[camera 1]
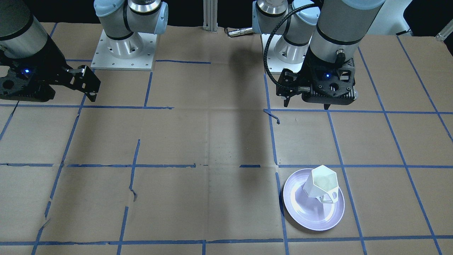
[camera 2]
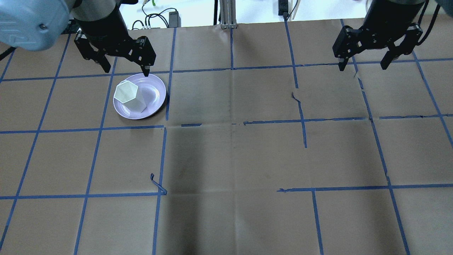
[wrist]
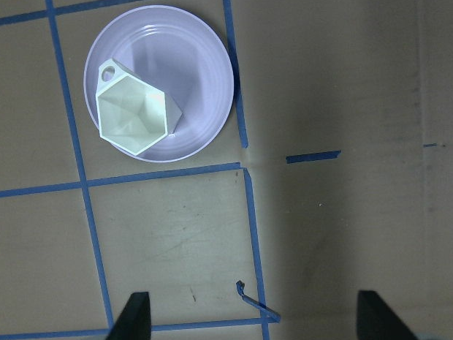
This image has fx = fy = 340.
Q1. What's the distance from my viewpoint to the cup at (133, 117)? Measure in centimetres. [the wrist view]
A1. Seen from the camera, the cup at (133, 117) lies at a depth of 44.8cm.

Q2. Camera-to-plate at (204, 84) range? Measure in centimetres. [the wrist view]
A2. Along the camera's viewing axis, the plate at (204, 84) is 45.2cm out.

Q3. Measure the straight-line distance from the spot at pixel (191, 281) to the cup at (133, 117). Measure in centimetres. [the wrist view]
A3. A straight line from the spot at pixel (191, 281) to the cup at (133, 117) would be 25.5cm long.

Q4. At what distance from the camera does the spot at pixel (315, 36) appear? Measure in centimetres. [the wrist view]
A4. The spot at pixel (315, 36) sits 43.7cm from the camera.

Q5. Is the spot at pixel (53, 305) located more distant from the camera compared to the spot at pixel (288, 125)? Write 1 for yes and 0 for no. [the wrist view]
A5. 1

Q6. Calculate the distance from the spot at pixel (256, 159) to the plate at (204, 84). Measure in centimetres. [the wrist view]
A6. The distance from the spot at pixel (256, 159) to the plate at (204, 84) is 12.4cm.

